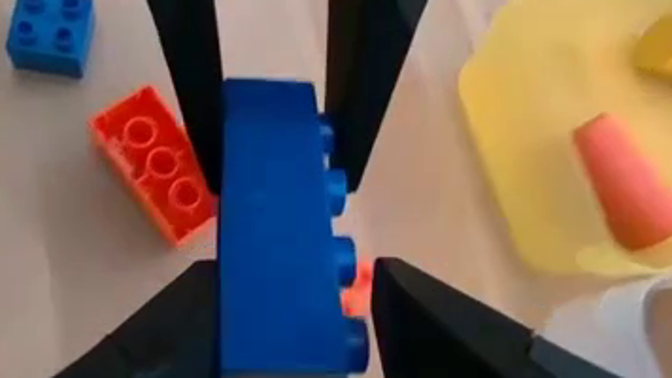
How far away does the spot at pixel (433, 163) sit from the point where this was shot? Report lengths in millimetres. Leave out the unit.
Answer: 307
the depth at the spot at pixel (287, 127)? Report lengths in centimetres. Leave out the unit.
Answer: 12.1
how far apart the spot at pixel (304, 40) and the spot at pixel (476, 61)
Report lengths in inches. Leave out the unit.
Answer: 3.2
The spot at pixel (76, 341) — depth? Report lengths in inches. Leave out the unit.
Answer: 9.3
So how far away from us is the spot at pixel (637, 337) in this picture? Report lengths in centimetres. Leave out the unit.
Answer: 24.2
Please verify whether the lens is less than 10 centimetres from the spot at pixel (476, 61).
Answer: Nope.
